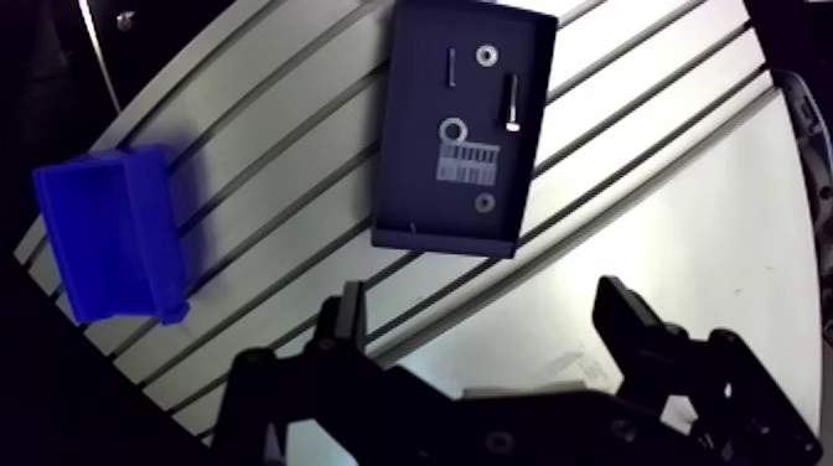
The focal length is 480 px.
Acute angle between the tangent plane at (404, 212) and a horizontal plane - 1 deg
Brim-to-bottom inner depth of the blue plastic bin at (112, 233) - 0.073 m
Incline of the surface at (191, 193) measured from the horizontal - 0 deg
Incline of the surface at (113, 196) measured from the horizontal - 7 deg
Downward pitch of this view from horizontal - 68 deg
